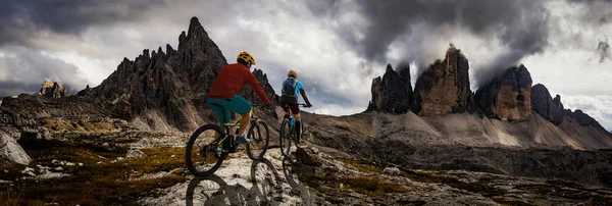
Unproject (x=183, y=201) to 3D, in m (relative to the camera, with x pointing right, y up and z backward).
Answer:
(-3.39, -2.72, -8.68)

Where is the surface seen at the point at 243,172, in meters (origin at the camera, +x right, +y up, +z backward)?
(-2.41, -2.69, -12.09)

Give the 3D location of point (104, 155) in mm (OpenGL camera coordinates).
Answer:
(-21985, -5733, -34312)

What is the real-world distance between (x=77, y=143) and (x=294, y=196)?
4383 cm

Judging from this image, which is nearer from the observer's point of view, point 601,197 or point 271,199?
point 271,199

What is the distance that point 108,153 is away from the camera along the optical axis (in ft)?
121

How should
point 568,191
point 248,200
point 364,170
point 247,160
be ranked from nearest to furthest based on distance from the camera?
1. point 248,200
2. point 247,160
3. point 364,170
4. point 568,191

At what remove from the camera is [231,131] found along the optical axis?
1174 centimetres

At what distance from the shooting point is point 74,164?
63.9 ft

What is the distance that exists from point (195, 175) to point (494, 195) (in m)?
18.9

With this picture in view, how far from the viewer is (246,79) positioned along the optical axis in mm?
11453

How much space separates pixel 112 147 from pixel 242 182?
43.7 metres

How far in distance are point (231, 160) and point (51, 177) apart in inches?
308

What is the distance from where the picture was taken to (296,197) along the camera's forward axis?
1131cm

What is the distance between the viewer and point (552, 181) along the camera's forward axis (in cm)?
3878

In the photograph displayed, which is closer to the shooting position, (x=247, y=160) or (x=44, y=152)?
(x=247, y=160)

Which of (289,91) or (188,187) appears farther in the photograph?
(289,91)

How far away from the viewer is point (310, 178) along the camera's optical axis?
1469 cm

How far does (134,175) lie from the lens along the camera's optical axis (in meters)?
13.2

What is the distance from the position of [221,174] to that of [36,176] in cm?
1000

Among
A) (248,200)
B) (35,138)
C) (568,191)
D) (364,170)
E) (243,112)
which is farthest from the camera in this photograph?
(35,138)

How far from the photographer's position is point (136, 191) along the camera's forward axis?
9438 millimetres

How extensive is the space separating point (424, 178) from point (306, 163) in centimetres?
1084
